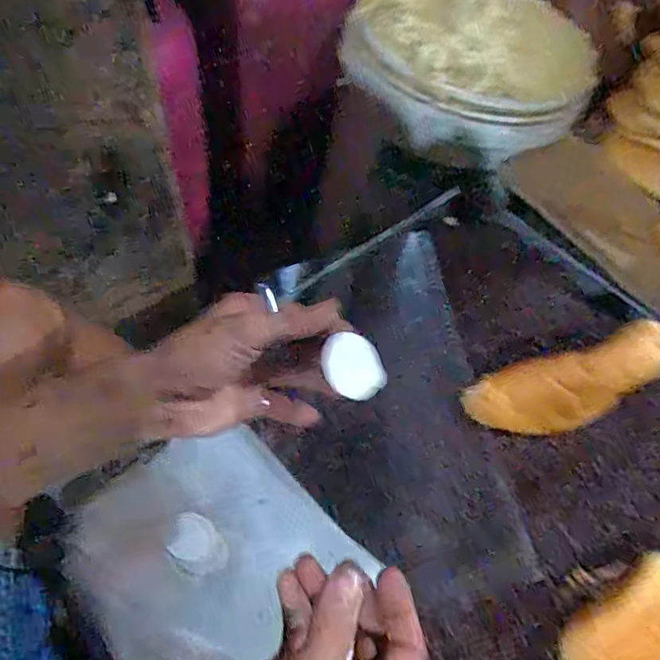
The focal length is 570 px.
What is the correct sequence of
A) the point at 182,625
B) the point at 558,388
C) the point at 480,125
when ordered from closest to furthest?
the point at 182,625, the point at 558,388, the point at 480,125

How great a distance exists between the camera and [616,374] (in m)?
0.51

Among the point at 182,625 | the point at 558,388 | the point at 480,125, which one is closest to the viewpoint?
the point at 182,625

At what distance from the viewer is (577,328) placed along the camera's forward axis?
677mm

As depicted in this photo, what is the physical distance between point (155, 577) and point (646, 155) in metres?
0.71

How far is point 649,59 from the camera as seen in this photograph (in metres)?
0.67

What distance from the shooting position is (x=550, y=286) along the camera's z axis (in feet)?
2.29

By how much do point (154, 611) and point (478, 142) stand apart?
0.62 metres

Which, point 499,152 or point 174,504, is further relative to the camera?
point 499,152

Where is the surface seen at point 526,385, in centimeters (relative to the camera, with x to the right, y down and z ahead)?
(16.7, 4.9, 50.7)

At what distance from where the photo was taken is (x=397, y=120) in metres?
0.69

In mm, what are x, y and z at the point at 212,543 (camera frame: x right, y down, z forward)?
(-99, 179, 459)

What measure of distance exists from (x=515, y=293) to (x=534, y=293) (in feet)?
0.07

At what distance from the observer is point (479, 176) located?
0.74 metres

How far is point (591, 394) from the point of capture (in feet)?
1.70

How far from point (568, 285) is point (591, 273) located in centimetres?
2.7

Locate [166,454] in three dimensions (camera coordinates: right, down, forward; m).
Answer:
(-0.136, 0.103, 0.452)

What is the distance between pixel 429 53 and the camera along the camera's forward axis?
0.65 metres

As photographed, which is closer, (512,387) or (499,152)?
(512,387)

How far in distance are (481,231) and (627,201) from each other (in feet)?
0.60

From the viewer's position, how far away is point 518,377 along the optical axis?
50.7 centimetres

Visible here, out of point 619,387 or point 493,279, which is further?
point 493,279

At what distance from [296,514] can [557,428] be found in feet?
0.81
